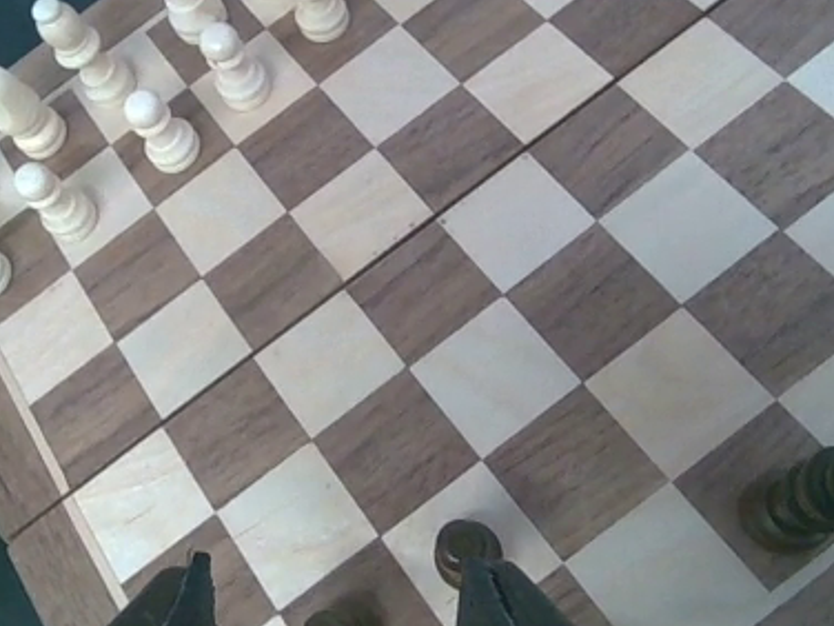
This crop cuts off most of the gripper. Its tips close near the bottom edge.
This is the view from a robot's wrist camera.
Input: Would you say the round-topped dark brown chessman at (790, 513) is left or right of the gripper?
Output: right
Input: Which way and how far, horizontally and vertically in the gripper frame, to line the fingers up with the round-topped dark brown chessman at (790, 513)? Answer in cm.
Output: 8.9 right, then 3.7 down
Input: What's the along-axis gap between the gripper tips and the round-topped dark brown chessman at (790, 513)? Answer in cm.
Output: 6.2
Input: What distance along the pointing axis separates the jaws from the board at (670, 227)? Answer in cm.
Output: 13.3
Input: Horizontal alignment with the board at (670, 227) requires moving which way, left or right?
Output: right
